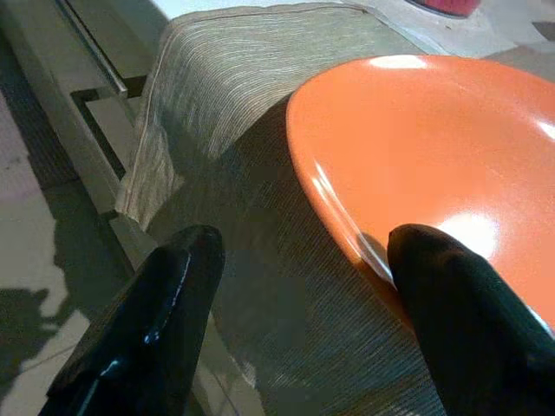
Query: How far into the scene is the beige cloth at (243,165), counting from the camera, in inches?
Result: Around 6.6 inches.
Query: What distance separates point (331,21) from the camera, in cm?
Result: 24.9 centimetres.
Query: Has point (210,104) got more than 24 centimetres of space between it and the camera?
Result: No.
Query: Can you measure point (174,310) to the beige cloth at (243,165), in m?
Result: Roughly 0.109 metres in a straight line.
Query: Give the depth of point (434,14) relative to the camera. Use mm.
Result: About 344 millimetres.
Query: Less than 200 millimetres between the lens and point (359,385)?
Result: Yes.
